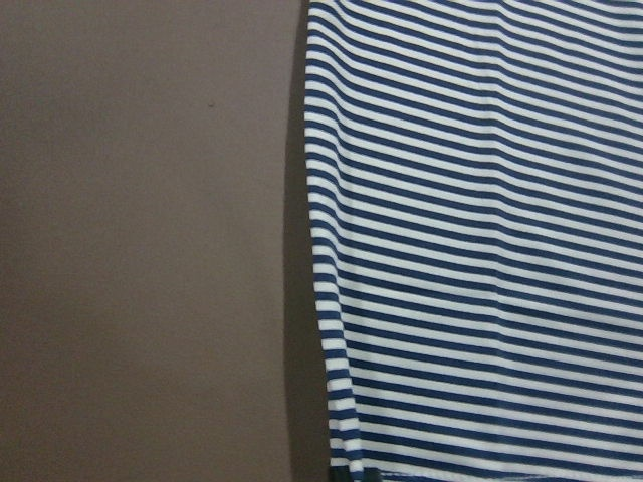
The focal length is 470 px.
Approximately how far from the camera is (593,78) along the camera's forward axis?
0.732 feet

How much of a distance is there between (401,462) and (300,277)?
0.08 m

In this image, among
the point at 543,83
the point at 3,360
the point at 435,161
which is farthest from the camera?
the point at 543,83

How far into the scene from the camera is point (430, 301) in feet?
0.61

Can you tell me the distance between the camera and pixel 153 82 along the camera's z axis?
17.7 centimetres

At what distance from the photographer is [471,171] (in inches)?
7.84

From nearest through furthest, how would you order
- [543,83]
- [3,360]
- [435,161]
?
[3,360], [435,161], [543,83]

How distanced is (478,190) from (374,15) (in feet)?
0.29

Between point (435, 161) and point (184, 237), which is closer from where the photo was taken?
point (184, 237)

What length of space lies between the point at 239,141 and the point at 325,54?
4.9 centimetres

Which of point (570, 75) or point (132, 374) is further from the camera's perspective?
point (570, 75)

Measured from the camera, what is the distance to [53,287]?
0.16 metres

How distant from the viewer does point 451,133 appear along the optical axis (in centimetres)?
20.1

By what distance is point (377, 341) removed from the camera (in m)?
0.18

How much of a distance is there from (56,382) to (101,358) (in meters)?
0.02

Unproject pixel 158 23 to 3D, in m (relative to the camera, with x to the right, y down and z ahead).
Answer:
(-0.063, -0.085, 0.180)

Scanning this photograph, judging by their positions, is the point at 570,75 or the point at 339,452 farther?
the point at 570,75

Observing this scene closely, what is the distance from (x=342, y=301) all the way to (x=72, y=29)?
144mm

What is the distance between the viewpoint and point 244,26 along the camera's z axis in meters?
0.19

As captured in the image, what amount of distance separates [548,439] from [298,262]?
12.1 cm

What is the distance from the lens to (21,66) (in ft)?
0.56

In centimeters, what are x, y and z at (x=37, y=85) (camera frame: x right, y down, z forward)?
(-10.4, -5.8, 17.0)

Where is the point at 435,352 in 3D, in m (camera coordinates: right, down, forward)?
(0.044, 0.042, 0.181)
